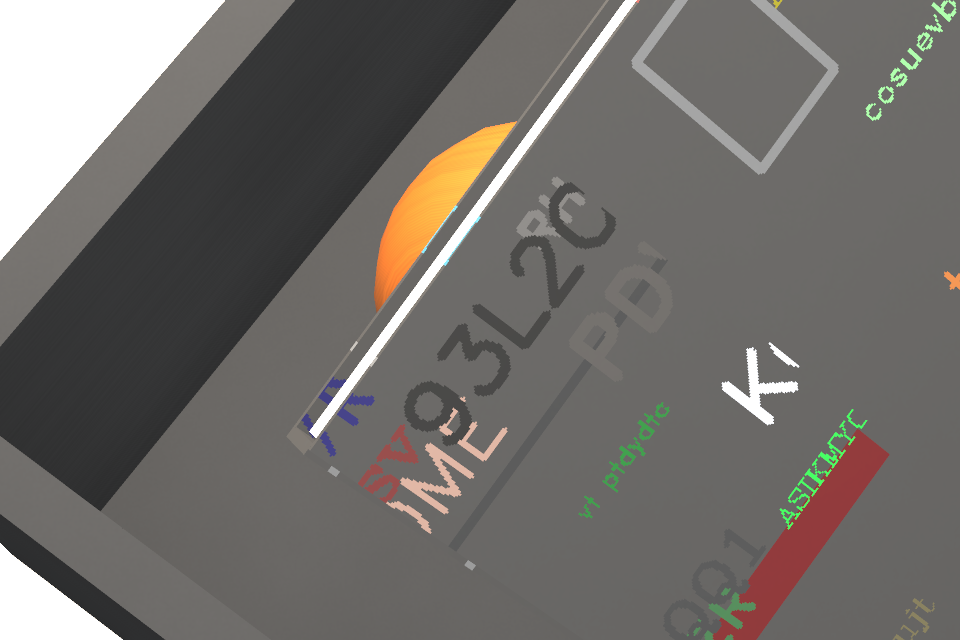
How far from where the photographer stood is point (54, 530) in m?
0.37

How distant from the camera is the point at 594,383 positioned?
0.30 meters

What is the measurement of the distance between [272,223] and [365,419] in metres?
0.19

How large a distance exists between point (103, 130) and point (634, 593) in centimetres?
26.4

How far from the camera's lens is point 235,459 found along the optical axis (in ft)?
1.62

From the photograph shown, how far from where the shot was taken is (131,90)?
0.53 m

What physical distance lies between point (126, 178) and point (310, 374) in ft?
0.39

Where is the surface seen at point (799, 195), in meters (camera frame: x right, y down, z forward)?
(0.046, -0.018, 0.302)

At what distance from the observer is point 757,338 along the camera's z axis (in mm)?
304

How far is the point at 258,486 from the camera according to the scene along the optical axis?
1.616ft

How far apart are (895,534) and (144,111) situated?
166 mm

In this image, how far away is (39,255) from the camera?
0.39 metres

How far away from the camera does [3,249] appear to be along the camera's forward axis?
515 millimetres

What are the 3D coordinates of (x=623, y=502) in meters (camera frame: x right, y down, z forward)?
(0.021, 0.027, 0.303)

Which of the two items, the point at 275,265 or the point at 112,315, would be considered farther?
the point at 275,265

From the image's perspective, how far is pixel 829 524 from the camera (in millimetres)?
315

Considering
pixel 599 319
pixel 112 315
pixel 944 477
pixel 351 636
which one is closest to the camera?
pixel 599 319

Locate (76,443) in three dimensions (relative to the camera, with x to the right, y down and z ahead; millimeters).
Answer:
(-87, 27, 448)

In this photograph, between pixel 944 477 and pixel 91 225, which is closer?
pixel 944 477

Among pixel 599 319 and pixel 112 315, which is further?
pixel 112 315

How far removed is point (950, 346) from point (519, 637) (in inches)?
7.47

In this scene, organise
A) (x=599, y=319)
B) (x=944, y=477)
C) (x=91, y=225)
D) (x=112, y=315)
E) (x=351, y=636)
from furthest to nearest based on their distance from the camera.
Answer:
(x=351, y=636), (x=112, y=315), (x=91, y=225), (x=944, y=477), (x=599, y=319)
